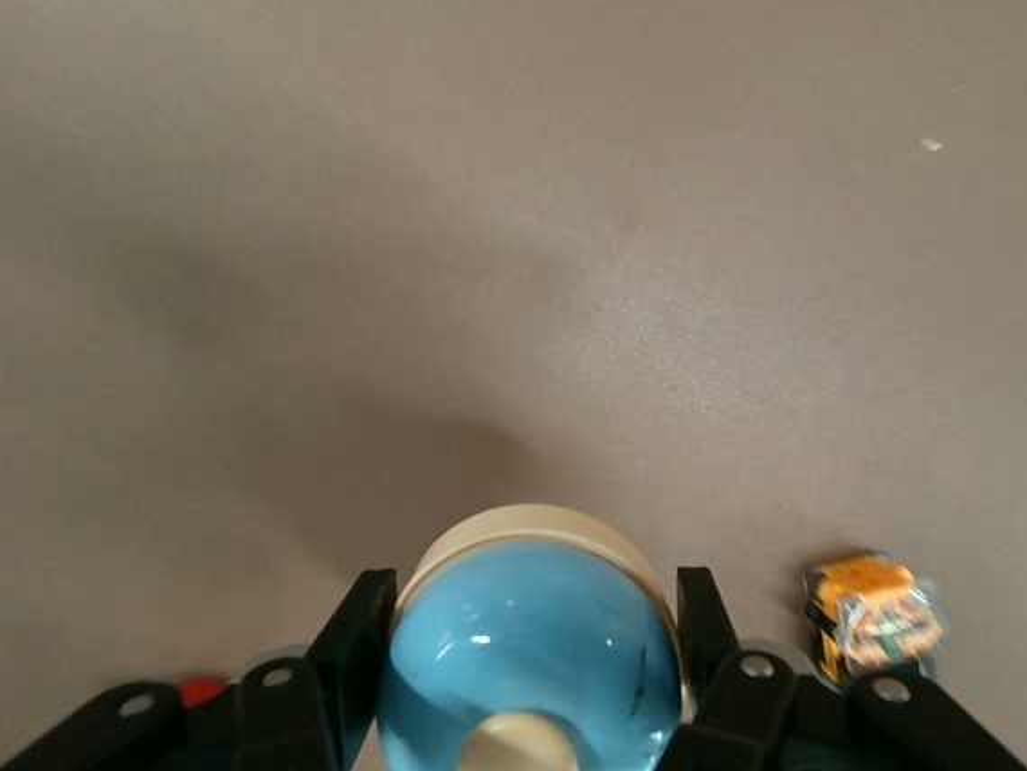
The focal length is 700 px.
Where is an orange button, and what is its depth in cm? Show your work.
Location: (871, 615)
Endpoints: (812, 626), (934, 602)
Span in the image = √((934 - 812)² + (626 - 602)²) = 124 px
Real span ≈ 3.9 cm
Depth = focal length × real span / span in the image = 700 × 3.9 / 124 = 22.0 cm
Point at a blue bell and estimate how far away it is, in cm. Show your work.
Location: (532, 640)
Endpoints: (391, 638), (676, 638)
Span in the image = 676 - 391 = 285 px
Real span ≈ 5.2 cm
Depth = focal length × real span / span in the image = 700 × 5.2 / 285 = 12.8 cm
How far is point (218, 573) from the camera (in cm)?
21.6
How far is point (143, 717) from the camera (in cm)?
10.0
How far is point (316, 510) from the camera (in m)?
0.218
